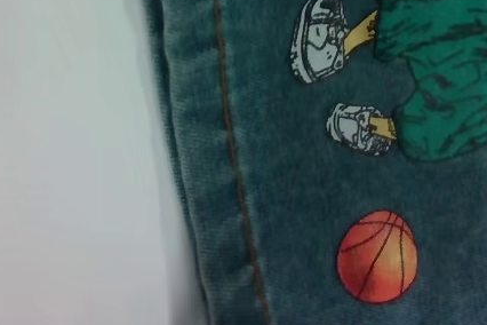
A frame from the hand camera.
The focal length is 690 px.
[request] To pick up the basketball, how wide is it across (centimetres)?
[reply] 2.7 cm
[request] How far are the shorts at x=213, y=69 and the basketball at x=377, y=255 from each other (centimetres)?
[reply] 7.6 cm
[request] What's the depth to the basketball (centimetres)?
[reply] 20.4 cm
